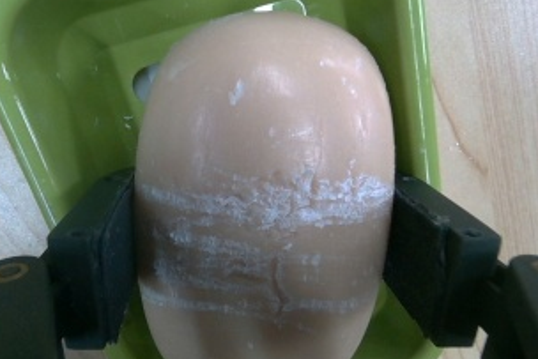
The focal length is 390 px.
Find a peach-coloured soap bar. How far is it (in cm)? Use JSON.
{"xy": [268, 202], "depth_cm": 7.2}
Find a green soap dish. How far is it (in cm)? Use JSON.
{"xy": [27, 78], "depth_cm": 8.2}
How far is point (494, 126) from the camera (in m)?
0.13
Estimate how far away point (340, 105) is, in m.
0.07
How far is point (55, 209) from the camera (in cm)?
8.9
